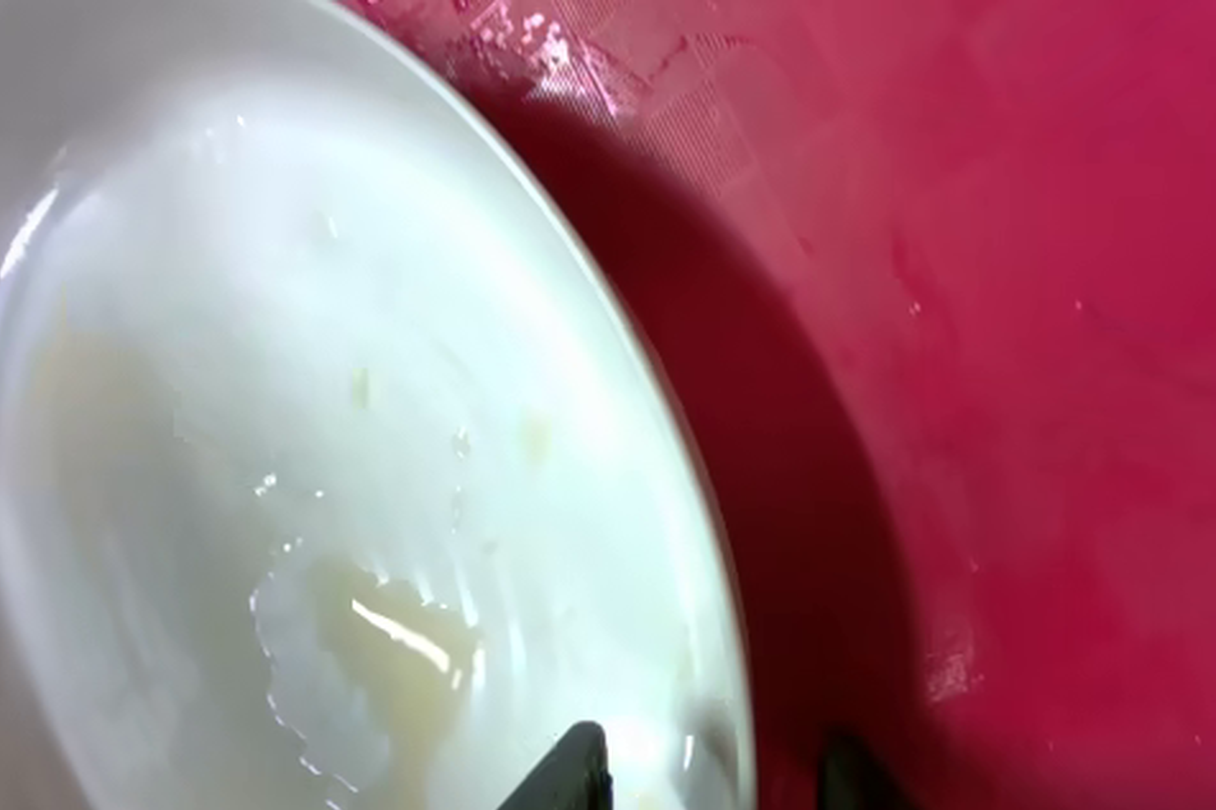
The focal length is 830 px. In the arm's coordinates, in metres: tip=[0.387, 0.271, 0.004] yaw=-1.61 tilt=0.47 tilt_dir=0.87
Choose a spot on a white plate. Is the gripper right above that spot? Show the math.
White plate: pixel (279, 382)
Spot straight below the gripper: (728, 740)
Offset right in the picture ≈ -0.075 m
Offset up in the picture ≈ 0.040 m
Picture right, in the arm's axes = (cos(yaw), sin(yaw)) = (cos(-1.61), sin(-1.61)) = (-0.039, -0.999)
Picture up, in the arm's axes = (-sin(yaw), cos(yaw)) = (0.999, -0.039)
Move = offset right × picture right + offset up × picture up = -0.075 × (-0.039, -0.999) + 0.040 × (0.999, -0.039) = (0.043, 0.073) m
Goal = tip + move = (0.387, 0.271) + (0.043, 0.073) = (0.430, 0.344) m
Distance to move = √(0.043² + 0.073²) = 0.085 m
Lined up (within 0.02 m)? 0.085 ≥ 0.02, so no
